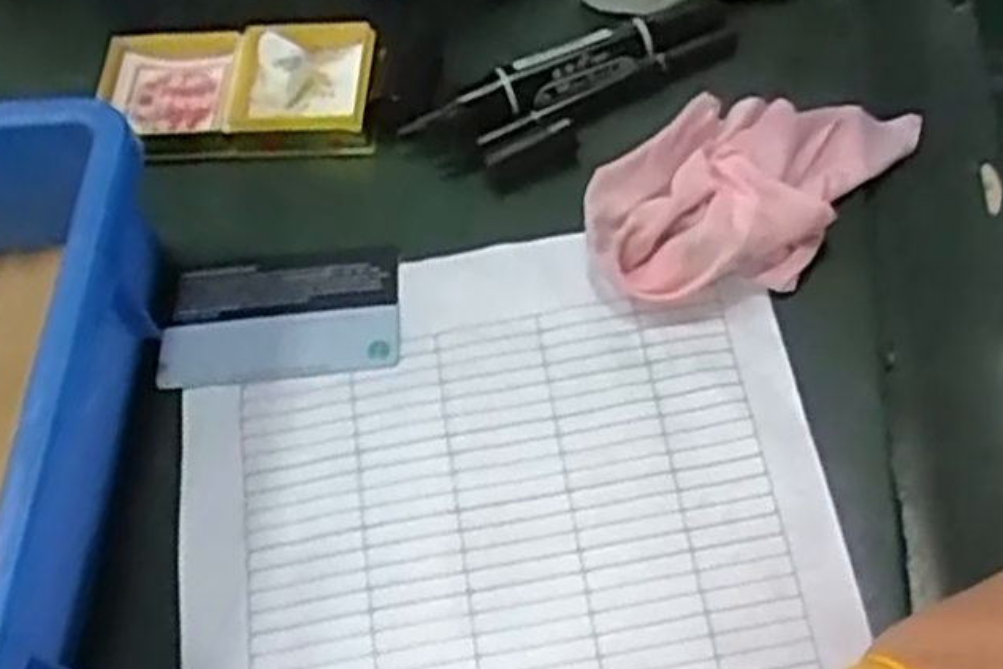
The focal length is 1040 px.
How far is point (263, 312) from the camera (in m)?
0.371
